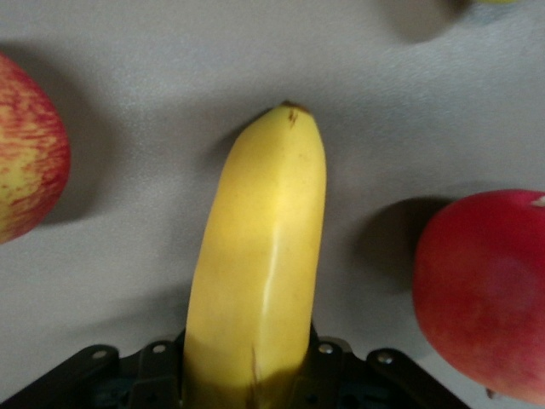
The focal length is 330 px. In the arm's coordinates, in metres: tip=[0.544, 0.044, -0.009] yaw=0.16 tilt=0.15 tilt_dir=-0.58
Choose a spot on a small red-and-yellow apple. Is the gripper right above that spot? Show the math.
Small red-and-yellow apple: pixel (22, 150)
Spot straight below the gripper: (254, 333)
Error right in the picture ≈ -0.063 m
Error up in the picture ≈ 0.092 m
Picture right, in the arm's axes = (cos(yaw), sin(yaw)) = (cos(0.16), sin(0.16)) = (0.987, 0.159)
Picture up, in the arm's axes = (-sin(yaw), cos(yaw)) = (-0.159, 0.987)
Move = error right × picture right + error up × picture up = -0.063 × (0.987, 0.159) + 0.092 × (-0.159, 0.987) = (-0.077, 0.081) m
New position = tip + move = (0.544, 0.044) + (-0.077, 0.081) = (0.467, 0.125) m
Distance to move = √((-0.077)² + 0.081²) = 0.112 m
Lined up (within 0.02 m)? 0.112 ≥ 0.02, so no
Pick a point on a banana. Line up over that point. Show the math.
Banana: pixel (260, 247)
Spot straight below the gripper: (254, 333)
Error right in the picture ≈ 0.001 m
Error up in the picture ≈ 0.062 m
Picture right, in the arm's axes = (cos(yaw), sin(yaw)) = (cos(0.16), sin(0.16)) = (0.987, 0.159)
Picture up, in the arm's axes = (-sin(yaw), cos(yaw)) = (-0.159, 0.987)
Move = error right × picture right + error up × picture up = 0.001 × (0.987, 0.159) + 0.062 × (-0.159, 0.987) = (-0.009, 0.061) m
New position = tip + move = (0.544, 0.044) + (-0.009, 0.061) = (0.535, 0.105) m
Distance to move = √((-0.009)² + 0.061²) = 0.062 m
Lined up to begin with (within 0.02 m)? 0.062 ≥ 0.02, so no
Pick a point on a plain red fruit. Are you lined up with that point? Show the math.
Plain red fruit: pixel (484, 290)
Spot straight below the gripper: (254, 333)
Error right in the picture ≈ 0.068 m
Error up in the picture ≈ 0.048 m
Picture right, in the arm's axes = (cos(yaw), sin(yaw)) = (cos(0.16), sin(0.16)) = (0.987, 0.159)
Picture up, in the arm's axes = (-sin(yaw), cos(yaw)) = (-0.159, 0.987)
Move = error right × picture right + error up × picture up = 0.068 × (0.987, 0.159) + 0.048 × (-0.159, 0.987) = (0.059, 0.058) m
New position = tip + move = (0.544, 0.044) + (0.059, 0.058) = (0.603, 0.102) m
Distance to move = √(0.059² + 0.058²) = 0.083 m
Lined up (within 0.02 m)? 0.083 ≥ 0.02, so no
